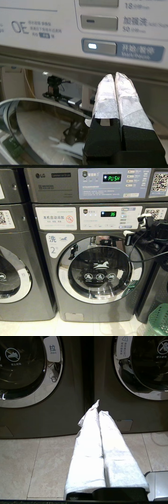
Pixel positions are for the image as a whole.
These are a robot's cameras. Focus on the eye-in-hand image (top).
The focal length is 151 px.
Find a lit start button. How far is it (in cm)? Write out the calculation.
Location: (99, 47)
Edge pixels: (83, 45), (116, 49)
Apparent size = sqrt((116 - 83)^2 + (49 - 45)^2) = 33 px
True size ≈ 3.0 cm
Depth = focal length * true size / apparent size = 151 * 3.0 / 33 = 13.7 cm
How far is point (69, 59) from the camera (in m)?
0.15
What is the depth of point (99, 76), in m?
0.15
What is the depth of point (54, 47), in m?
0.15
